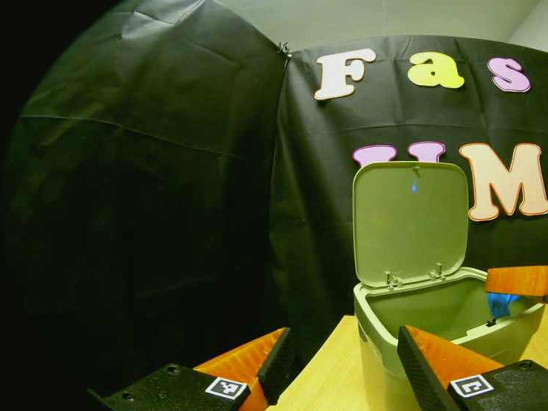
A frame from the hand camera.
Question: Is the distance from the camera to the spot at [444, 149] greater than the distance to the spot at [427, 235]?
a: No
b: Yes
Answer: b

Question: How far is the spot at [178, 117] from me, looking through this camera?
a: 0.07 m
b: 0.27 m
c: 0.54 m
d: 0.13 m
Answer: c

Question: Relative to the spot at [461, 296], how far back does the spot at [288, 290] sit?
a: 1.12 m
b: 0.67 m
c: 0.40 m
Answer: b

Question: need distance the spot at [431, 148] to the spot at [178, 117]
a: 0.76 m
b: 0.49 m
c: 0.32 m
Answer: a

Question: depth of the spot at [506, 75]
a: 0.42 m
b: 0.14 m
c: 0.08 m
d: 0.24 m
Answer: a

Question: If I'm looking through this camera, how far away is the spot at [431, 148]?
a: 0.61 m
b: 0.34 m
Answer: a

